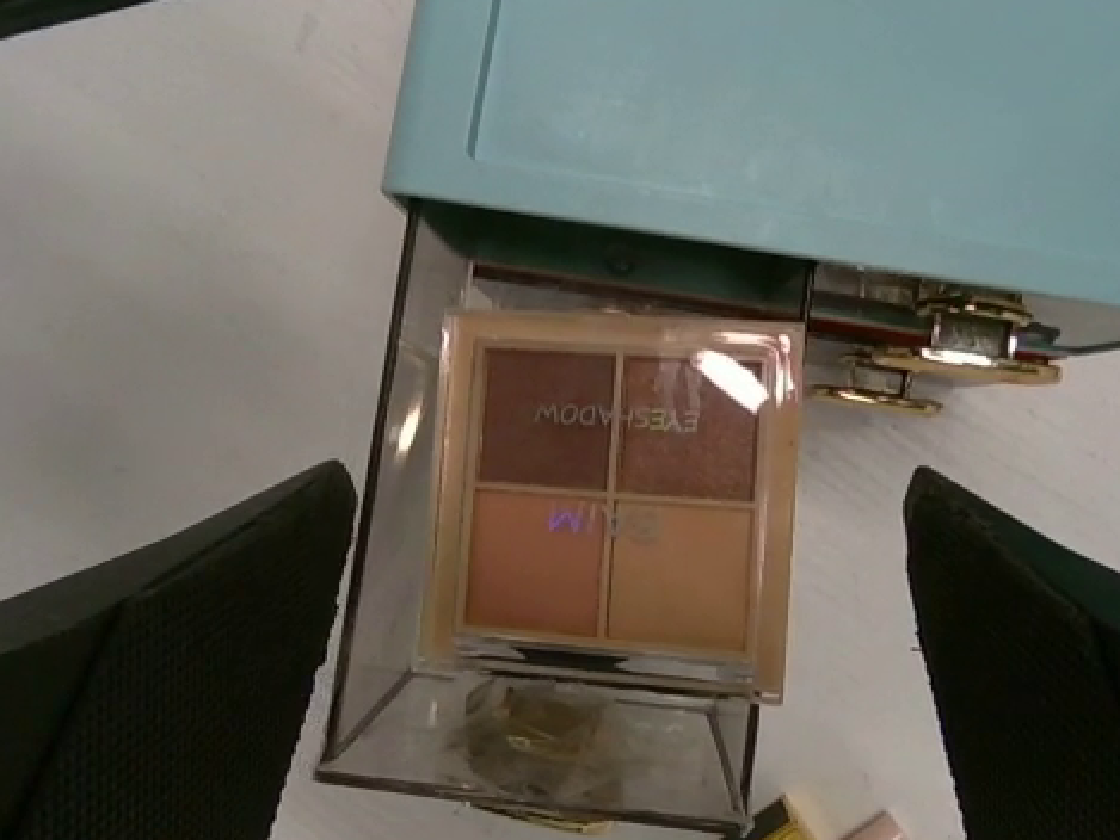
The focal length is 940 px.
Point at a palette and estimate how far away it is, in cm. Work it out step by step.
Location: (619, 447)
Edge pixels: (441, 485), (791, 511)
Size in pixels = √((791 − 441)² + (511 − 485)²) = 351 px
Actual size ≈ 6.5 cm
Depth = focal length × actual size / size in pixels = 940 × 6.5 / 351 = 17.4 cm
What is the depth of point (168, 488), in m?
0.309
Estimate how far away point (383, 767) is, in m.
0.171
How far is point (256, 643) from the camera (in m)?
0.116
